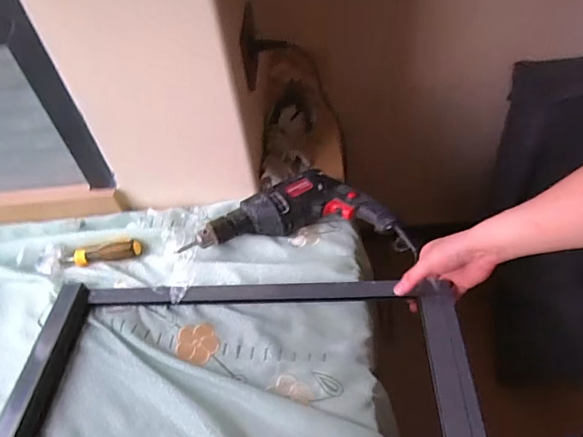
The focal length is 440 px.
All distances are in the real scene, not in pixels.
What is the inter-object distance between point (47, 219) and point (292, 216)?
44.1cm

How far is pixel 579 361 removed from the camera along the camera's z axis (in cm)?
135.1

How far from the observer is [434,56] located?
1393 mm

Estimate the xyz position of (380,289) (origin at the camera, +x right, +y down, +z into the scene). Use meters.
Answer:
(0.129, 0.101, 0.625)

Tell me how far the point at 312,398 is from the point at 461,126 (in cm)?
137.2

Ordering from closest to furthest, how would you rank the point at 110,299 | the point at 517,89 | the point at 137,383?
the point at 137,383 → the point at 110,299 → the point at 517,89

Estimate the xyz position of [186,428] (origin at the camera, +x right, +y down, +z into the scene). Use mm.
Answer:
(-127, 254, 532)

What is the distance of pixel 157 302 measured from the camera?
0.655 meters

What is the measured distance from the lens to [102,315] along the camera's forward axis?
0.654 metres

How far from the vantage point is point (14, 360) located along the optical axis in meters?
0.619

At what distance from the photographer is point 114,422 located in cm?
55.0

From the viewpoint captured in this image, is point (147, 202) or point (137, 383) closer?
point (137, 383)

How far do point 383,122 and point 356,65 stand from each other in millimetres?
299

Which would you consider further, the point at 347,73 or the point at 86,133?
the point at 347,73

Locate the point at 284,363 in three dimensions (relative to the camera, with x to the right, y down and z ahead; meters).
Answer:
(-0.009, 0.192, 0.576)

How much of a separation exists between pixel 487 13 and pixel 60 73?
1.147 metres

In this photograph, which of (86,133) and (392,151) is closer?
(86,133)

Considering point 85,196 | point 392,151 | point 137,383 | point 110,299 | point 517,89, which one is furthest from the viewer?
point 392,151

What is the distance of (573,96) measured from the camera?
1.158 m

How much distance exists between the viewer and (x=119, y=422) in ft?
1.804

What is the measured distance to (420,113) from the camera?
1.609m

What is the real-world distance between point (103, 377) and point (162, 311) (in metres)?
0.114

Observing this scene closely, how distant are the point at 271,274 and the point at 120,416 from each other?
271 mm
